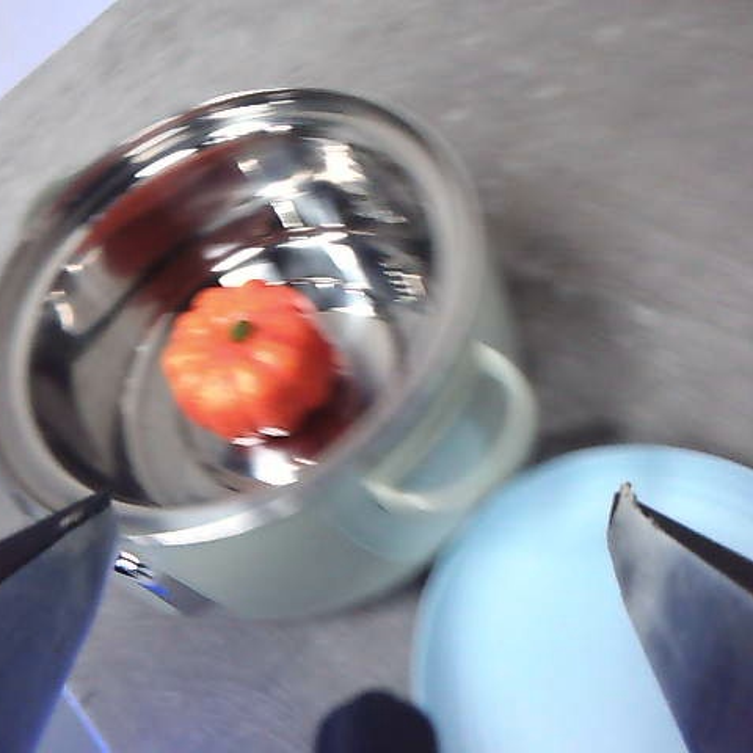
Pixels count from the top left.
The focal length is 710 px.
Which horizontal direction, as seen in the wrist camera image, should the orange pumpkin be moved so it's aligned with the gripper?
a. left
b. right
b
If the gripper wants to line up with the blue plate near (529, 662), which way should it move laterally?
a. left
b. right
b
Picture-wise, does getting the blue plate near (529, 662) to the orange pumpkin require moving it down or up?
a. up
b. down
a
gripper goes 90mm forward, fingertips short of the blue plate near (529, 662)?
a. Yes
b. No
a
